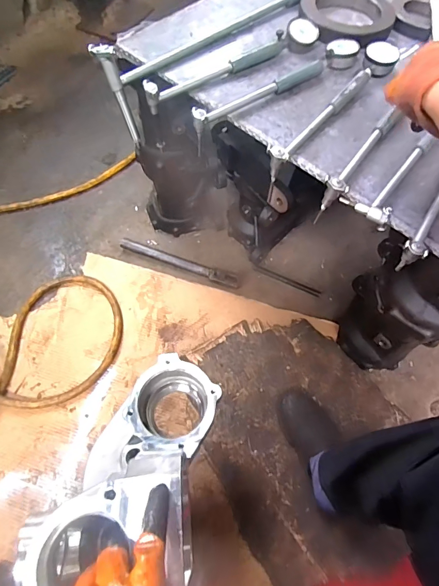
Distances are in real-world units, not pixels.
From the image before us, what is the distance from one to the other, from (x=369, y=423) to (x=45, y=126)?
127.3 centimetres

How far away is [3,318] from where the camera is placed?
90.2cm

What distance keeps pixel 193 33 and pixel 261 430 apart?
0.80 meters

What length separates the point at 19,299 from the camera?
3.049 feet

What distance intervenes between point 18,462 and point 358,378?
2.476 feet

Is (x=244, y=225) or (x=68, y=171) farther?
(x=68, y=171)

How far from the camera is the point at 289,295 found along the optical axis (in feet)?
3.15

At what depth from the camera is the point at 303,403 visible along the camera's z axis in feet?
2.57

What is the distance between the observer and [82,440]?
786 mm

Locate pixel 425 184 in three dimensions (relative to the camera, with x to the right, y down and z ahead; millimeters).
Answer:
(298, -156, 533)

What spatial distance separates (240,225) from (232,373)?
1.298 feet

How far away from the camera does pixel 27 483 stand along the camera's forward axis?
0.74m

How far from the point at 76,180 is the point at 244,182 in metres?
0.54

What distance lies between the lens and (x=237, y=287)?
95.9cm

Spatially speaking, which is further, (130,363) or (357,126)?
(130,363)

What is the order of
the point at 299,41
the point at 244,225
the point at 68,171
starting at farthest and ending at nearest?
the point at 68,171, the point at 244,225, the point at 299,41

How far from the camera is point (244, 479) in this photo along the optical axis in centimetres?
75.9

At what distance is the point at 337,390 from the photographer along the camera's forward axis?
0.84 meters

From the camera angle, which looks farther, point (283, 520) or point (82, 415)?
point (82, 415)

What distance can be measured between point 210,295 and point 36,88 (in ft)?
3.46

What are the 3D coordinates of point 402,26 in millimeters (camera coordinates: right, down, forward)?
(347, -505, 701)

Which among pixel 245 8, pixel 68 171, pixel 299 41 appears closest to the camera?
pixel 299 41

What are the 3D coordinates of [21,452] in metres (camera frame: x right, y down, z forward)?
(-0.411, 0.331, 0.767)
